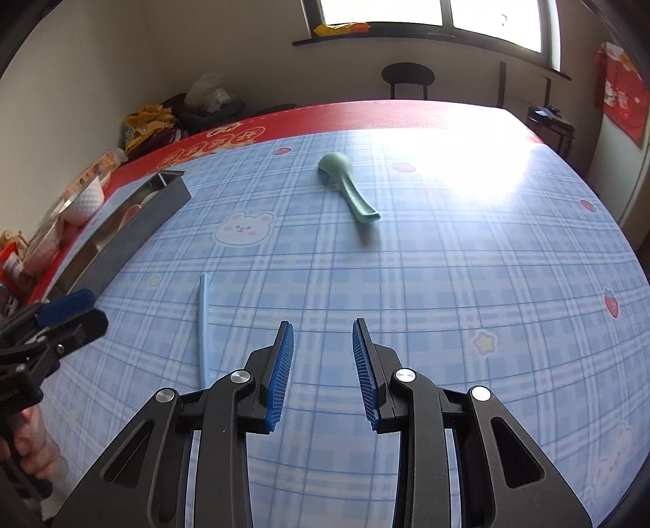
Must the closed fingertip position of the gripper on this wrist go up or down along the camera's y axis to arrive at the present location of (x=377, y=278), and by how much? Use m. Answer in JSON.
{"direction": "up", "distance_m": 0.031}

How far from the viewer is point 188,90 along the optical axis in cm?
98.4

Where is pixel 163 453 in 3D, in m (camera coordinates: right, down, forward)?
(-0.041, 0.047, 0.042)

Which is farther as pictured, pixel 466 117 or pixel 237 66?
pixel 237 66

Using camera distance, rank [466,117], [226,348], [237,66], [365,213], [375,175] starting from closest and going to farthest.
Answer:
[226,348] → [365,213] → [375,175] → [466,117] → [237,66]

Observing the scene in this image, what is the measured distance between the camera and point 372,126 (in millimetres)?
354

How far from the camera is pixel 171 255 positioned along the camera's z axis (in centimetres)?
23.4

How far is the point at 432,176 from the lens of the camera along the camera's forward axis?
0.789 feet

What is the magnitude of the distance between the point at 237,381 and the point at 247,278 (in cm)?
12.6

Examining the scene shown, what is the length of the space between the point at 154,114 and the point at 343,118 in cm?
95.2

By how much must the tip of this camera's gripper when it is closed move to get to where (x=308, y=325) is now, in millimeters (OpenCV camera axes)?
(-9, -1, 29)

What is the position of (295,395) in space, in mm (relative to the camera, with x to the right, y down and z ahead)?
(-15, 72, 131)

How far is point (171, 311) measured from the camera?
0.611 ft

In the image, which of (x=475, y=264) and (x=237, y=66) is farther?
(x=237, y=66)

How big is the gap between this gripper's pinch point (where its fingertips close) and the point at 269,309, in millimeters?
57

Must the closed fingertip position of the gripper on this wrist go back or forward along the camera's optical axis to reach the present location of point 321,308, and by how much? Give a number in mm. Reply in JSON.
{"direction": "forward", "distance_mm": 36}

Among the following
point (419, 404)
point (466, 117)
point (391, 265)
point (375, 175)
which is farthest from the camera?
point (466, 117)

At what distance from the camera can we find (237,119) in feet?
3.707

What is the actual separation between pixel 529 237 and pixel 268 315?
0.231 meters

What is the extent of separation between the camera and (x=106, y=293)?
0.725 feet

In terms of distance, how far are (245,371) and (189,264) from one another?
17.6 cm

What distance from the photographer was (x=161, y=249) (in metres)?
0.245

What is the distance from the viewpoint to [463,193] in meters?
0.216

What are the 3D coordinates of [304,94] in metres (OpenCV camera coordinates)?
(-0.078, -0.873, 1.025)

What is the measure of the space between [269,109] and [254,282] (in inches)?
47.47

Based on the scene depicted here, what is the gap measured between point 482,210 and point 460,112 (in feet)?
1.119

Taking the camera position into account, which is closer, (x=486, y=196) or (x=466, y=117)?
(x=486, y=196)
